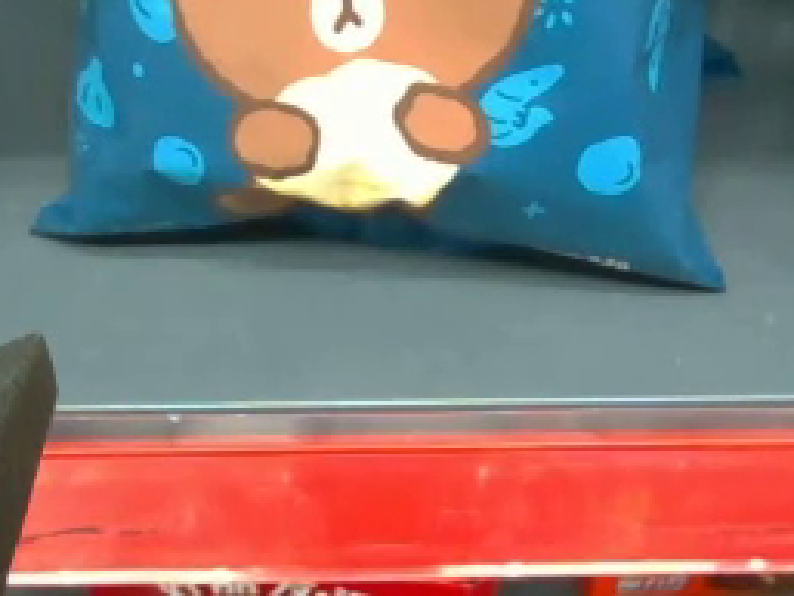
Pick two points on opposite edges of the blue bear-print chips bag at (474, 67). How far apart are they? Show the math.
Real span ~ 16.7 cm
Edge pixels: (75, 67), (699, 67)
Span in the image = 699 - 75 = 624 px
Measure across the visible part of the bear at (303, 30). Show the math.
Real span ~ 8.6 cm
Edge pixels: (180, 30), (526, 30)
Span in the image = 526 - 180 = 346 px
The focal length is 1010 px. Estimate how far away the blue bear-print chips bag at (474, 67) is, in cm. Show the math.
Distance from the camera = focal length * real span / span in the image = 1010 * 16.7 / 624 = 27.0 cm
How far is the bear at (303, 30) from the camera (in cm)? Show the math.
Distance from the camera = focal length * real span / span in the image = 1010 * 8.6 / 346 = 25.1 cm
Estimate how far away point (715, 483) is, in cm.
27.4
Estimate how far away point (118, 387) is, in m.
0.27
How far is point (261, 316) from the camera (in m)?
0.29
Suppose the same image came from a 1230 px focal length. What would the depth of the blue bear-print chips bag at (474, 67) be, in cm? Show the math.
Distance from the camera = focal length * real span / span in the image = 1230 * 16.7 / 624 = 32.9 cm
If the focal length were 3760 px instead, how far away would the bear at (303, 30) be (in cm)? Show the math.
Distance from the camera = focal length * real span / span in the image = 3760 * 8.6 / 346 = 93.5 cm
